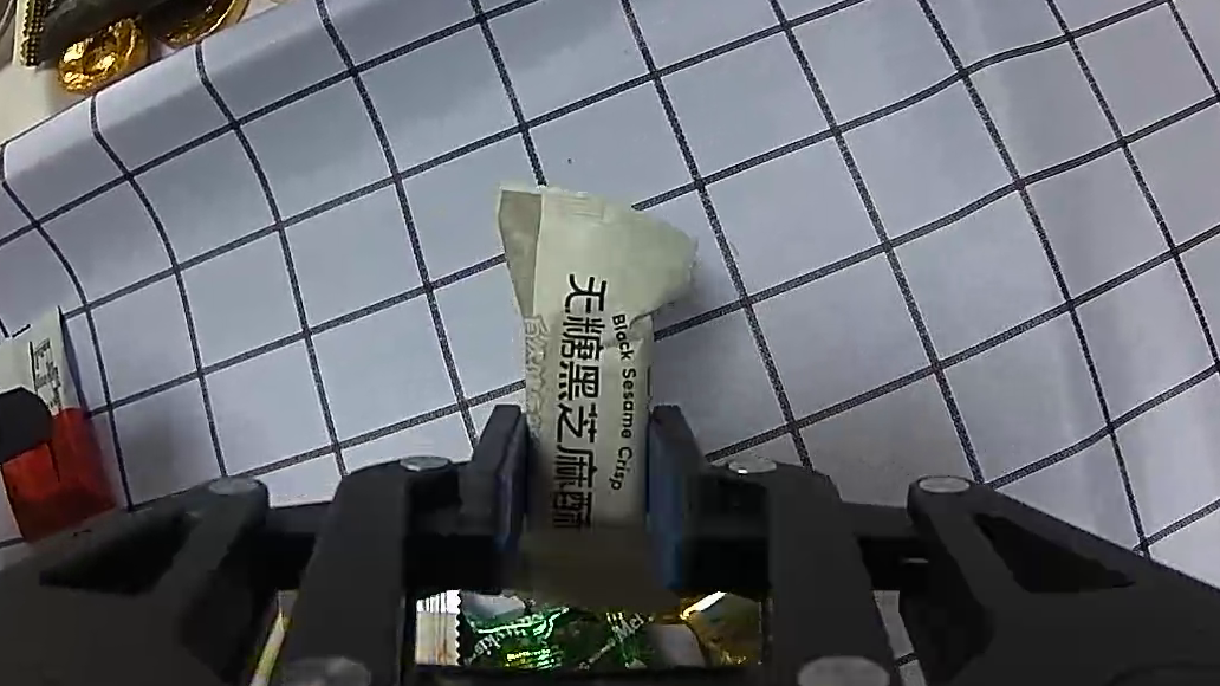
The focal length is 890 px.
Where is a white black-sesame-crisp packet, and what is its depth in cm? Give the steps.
Pixel: (591, 270)
Edge pixels: (596, 198), (596, 525)
Apparent size = 525 - 198 = 327 px
Actual size ≈ 5.1 cm
Distance = focal length * actual size / apparent size = 890 * 5.1 / 327 = 13.9 cm
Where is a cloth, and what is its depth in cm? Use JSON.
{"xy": [1116, 195], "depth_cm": 21.5}
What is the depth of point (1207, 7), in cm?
22.1
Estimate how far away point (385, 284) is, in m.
0.248
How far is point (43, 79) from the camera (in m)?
0.276
